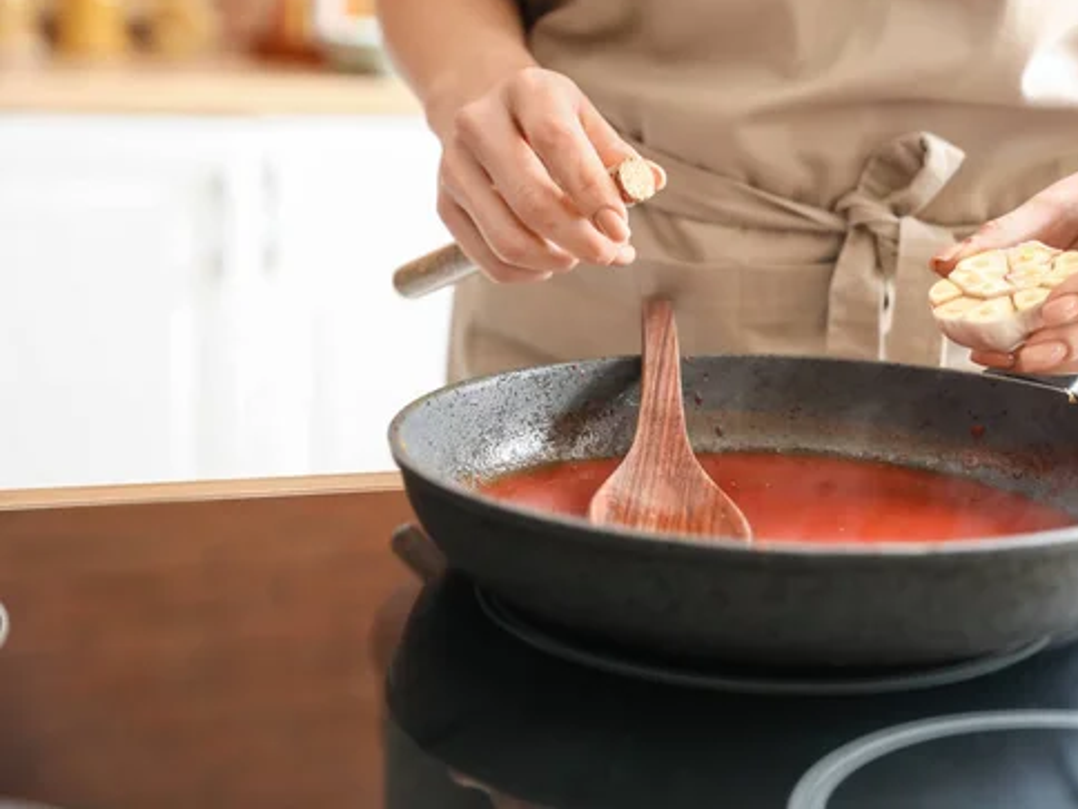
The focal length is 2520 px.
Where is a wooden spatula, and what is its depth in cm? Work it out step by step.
Pixel: (664, 455)
Edge pixels: (647, 301), (673, 531)
Apparent size = √((673 - 647)² + (531 - 301)²) = 231 px
Actual size ≈ 8.9 cm
Distance from the camera = focal length · actual size / apparent size = 2520 · 8.9 / 231 = 97.1 cm
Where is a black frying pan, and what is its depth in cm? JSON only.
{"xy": [805, 576], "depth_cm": 79.9}
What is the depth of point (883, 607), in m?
0.810
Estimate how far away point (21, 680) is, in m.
0.862
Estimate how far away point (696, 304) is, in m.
1.226
